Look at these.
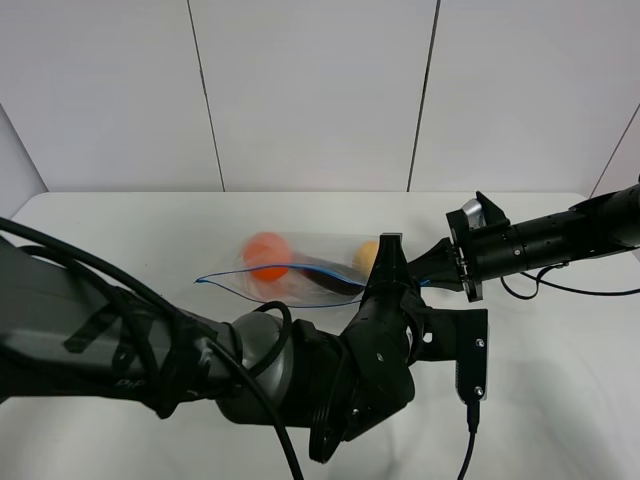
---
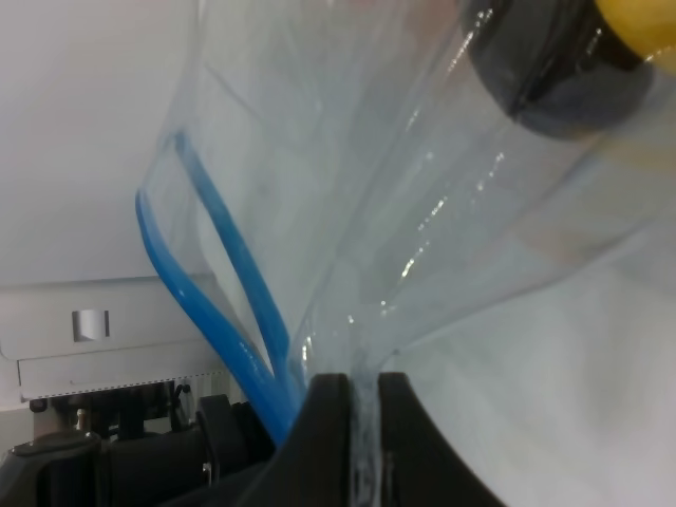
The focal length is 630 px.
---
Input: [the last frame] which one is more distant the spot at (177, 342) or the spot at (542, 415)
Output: the spot at (177, 342)
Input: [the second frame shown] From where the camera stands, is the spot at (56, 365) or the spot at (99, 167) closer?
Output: the spot at (99, 167)
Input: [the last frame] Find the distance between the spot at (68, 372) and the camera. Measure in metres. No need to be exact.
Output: 1.7 m
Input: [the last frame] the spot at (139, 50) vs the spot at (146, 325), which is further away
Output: the spot at (146, 325)
